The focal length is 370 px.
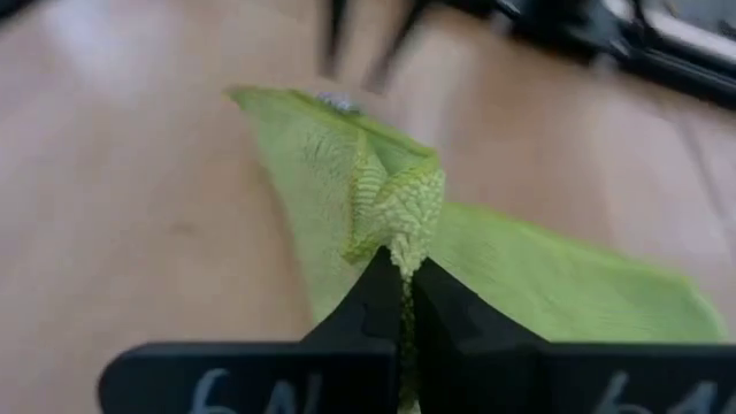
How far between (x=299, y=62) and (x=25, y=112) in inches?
6.16

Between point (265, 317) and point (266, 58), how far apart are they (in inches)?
7.16

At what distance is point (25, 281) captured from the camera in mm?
146

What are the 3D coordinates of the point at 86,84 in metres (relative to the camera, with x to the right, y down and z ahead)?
(-0.160, -0.070, 0.208)

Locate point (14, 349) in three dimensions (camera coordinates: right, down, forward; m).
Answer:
(-0.128, 0.051, 0.133)

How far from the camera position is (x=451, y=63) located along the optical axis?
0.307m

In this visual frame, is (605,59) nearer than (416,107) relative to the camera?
No

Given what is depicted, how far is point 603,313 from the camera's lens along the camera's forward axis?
7.85 inches

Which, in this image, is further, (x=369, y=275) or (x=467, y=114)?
(x=467, y=114)

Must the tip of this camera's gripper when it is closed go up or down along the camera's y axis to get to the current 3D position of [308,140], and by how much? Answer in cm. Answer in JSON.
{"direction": "up", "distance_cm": 5.1}

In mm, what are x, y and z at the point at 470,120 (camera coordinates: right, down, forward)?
(75, -64, 270)

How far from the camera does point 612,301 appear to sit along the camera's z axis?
20.5cm

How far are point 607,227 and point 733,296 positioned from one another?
0.281 feet

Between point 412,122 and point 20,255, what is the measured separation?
0.215 m

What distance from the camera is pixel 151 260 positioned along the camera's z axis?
0.162 meters

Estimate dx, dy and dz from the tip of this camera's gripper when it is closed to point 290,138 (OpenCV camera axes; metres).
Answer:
(-0.049, -0.053, 0.074)

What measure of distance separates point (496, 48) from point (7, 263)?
14.45 inches

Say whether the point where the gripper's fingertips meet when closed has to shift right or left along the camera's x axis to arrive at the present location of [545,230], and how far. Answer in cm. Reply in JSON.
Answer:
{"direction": "right", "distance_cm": 9.7}

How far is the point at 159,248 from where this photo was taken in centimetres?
16.5

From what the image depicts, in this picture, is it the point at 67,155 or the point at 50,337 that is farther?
the point at 67,155

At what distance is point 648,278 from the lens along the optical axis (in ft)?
0.718

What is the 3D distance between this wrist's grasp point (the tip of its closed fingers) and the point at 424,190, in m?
0.028

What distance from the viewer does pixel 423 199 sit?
11.9cm

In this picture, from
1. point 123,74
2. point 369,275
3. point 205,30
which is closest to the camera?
point 369,275

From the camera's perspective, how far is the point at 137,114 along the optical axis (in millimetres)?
204

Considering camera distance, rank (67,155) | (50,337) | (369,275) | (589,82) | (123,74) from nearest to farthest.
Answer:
1. (369,275)
2. (50,337)
3. (67,155)
4. (123,74)
5. (589,82)

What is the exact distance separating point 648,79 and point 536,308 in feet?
1.085
